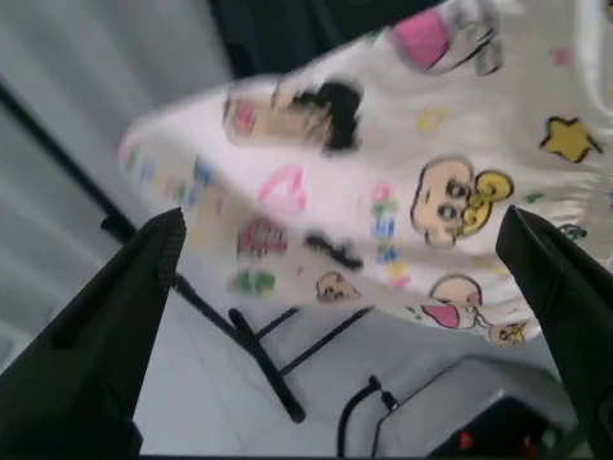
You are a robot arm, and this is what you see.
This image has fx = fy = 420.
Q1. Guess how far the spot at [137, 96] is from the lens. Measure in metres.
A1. Close to 1.164 metres.

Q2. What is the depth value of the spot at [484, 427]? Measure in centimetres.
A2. 79.2 centimetres, roughly.

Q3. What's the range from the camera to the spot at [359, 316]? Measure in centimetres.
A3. 122.9 centimetres from the camera.

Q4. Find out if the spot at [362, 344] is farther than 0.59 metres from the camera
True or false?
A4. True

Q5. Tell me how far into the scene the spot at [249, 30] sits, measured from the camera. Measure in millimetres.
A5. The depth is 706 millimetres.

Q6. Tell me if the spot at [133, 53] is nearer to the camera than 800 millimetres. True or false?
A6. False

